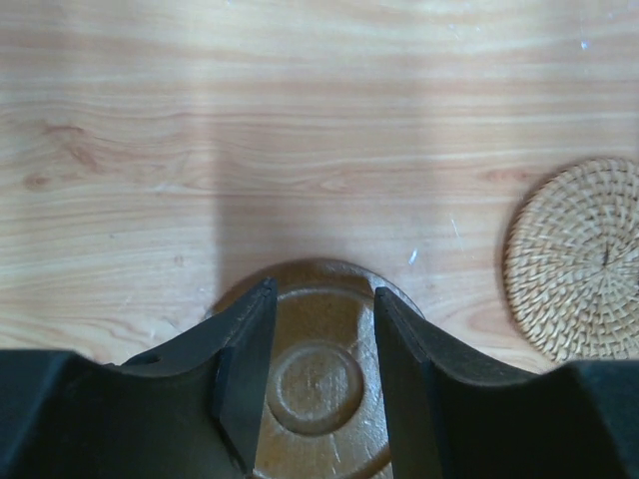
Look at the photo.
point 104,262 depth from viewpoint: 0.15 m.
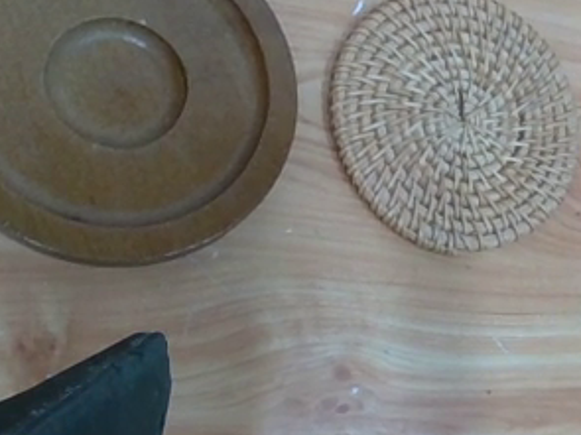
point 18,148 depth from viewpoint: 0.23 m.
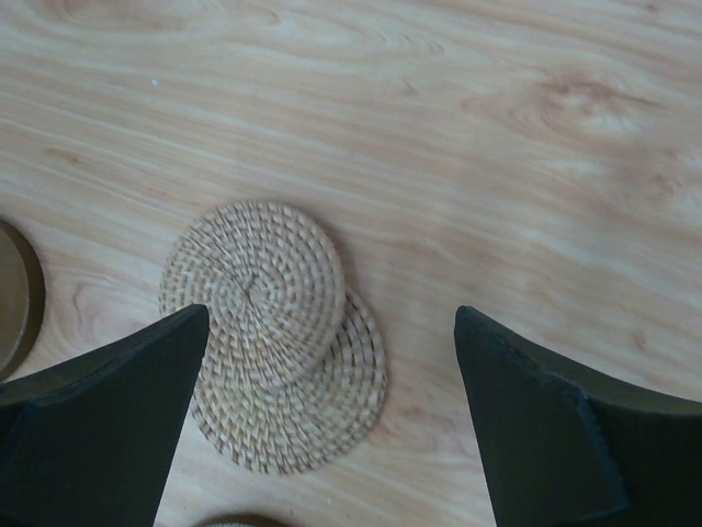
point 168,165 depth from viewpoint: 0.24 m.
